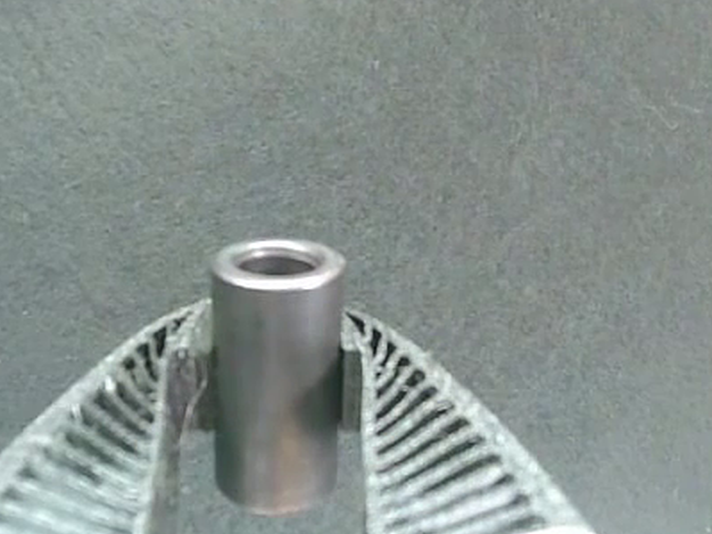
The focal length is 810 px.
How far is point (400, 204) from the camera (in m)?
0.226
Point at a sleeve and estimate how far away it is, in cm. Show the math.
Position in the image: (275, 372)
Edge pixels: (273, 515), (284, 240)
Apparent size = √((284 − 273)² + (515 − 240)²) = 275 px
Real size ≈ 4.1 cm
Distance from the camera = focal length × real size / apparent size = 810 × 4.1 / 275 = 12.1 cm
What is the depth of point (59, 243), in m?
0.191
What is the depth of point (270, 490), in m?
0.120
